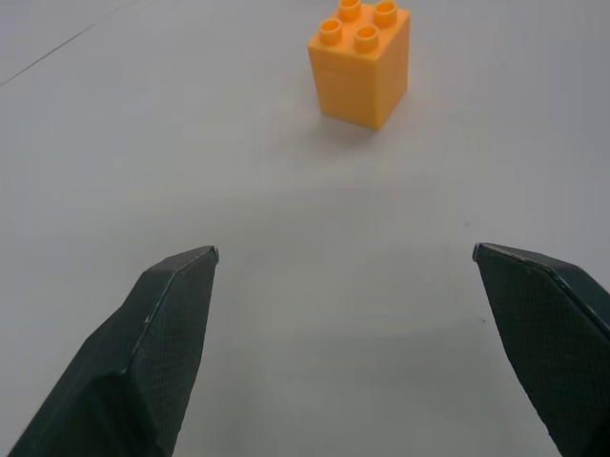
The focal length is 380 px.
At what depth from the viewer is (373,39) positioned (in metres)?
0.132

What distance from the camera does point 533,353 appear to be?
75 mm

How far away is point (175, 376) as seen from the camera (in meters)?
0.069

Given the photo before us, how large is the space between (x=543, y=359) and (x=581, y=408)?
1.1cm

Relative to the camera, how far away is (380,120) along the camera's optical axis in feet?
0.510

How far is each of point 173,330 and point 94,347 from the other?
0.54 inches

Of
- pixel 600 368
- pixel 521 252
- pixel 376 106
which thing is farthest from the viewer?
pixel 376 106

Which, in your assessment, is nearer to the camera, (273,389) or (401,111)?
(273,389)

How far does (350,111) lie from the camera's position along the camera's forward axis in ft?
0.522

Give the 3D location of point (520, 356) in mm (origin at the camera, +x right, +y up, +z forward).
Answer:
(46, -27, 80)

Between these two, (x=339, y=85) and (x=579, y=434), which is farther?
(x=339, y=85)

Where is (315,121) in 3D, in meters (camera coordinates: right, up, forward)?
(0.004, 0.049, 0.167)

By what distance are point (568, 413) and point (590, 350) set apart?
0.014 metres

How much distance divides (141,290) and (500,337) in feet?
0.262

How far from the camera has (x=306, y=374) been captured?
4.02 inches

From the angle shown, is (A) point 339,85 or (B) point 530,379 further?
(A) point 339,85

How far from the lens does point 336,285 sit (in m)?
0.118

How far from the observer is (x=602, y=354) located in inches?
2.30

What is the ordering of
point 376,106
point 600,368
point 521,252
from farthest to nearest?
point 376,106, point 521,252, point 600,368

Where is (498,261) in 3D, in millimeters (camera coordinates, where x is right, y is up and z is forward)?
(46, -7, 88)

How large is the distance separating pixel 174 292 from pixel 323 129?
11.3 centimetres

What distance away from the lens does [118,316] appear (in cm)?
6.3

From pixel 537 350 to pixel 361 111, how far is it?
11.2 cm
